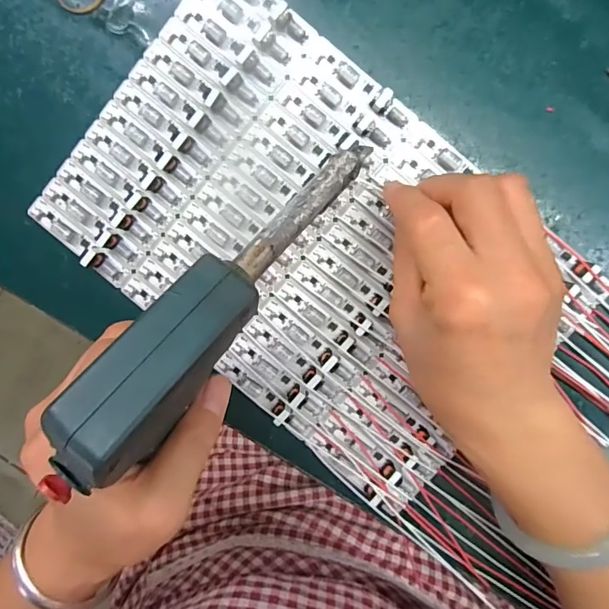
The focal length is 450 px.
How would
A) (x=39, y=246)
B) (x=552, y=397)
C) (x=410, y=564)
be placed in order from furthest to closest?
(x=410, y=564), (x=39, y=246), (x=552, y=397)

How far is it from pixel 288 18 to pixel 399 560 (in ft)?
1.220

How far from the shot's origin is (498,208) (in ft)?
0.657

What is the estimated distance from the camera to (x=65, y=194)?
0.263m

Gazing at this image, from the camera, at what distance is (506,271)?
18.7 centimetres

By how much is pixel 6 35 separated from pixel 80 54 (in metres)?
0.047

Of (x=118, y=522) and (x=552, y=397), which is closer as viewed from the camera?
(x=118, y=522)

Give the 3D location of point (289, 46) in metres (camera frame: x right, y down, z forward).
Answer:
(-0.009, -0.149, 0.244)

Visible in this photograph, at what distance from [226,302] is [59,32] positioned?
21.6 cm

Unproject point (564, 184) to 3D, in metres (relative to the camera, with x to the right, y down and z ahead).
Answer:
(0.148, -0.071, 0.263)

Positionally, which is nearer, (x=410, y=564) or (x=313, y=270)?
(x=313, y=270)

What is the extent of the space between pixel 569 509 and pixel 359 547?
168 mm

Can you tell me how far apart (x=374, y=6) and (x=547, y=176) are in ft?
0.452

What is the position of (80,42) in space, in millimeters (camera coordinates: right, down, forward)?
(-134, -157, 244)

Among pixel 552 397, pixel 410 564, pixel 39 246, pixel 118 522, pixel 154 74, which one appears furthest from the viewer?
pixel 410 564

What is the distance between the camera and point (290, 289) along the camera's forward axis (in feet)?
0.907

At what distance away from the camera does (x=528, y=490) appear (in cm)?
22.9

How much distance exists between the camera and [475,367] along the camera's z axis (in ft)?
0.655

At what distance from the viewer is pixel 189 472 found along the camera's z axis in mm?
200

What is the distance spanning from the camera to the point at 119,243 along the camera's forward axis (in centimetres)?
26.8

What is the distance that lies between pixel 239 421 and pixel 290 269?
0.340 ft

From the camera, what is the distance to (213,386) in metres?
0.214

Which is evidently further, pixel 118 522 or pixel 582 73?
pixel 582 73
